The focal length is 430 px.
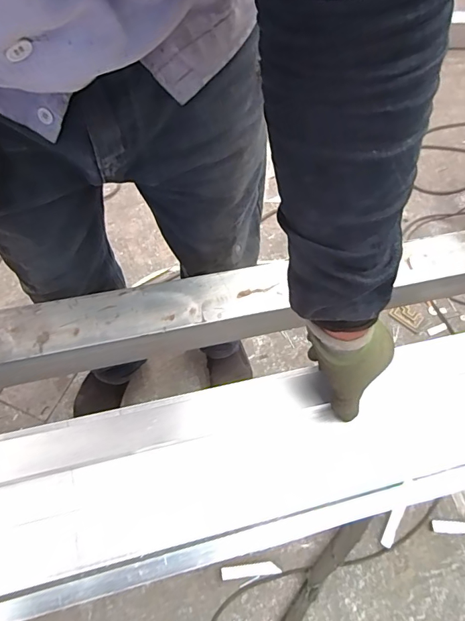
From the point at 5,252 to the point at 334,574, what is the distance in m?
0.861

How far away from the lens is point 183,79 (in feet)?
1.346

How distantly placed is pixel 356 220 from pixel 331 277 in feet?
0.175

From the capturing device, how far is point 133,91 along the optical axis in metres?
0.401

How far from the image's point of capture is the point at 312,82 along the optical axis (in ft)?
0.794

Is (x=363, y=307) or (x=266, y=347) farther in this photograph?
(x=266, y=347)

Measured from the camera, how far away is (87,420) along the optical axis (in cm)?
47.5

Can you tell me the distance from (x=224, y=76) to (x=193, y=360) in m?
0.746

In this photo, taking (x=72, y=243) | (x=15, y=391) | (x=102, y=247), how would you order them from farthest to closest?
(x=15, y=391), (x=102, y=247), (x=72, y=243)

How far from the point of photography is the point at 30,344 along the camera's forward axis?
0.545 metres

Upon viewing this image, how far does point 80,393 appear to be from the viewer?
1.010m

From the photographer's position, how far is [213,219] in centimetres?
60.2

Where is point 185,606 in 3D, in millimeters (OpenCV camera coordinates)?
(-91, 573, 829)

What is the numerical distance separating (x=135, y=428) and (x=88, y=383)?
598 millimetres

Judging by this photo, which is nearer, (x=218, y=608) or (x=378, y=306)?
(x=378, y=306)

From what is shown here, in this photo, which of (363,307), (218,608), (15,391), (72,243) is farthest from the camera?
(15,391)

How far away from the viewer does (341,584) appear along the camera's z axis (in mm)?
873

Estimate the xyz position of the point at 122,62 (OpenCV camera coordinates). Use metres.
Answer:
(-0.064, -0.144, 0.249)

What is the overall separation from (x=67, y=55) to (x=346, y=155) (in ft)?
0.557

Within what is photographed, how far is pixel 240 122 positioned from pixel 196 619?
2.875 ft

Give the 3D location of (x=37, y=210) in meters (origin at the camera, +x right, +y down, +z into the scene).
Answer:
(-0.236, -0.122, 0.520)

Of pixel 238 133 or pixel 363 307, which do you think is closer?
pixel 363 307

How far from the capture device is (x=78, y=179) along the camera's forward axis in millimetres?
507
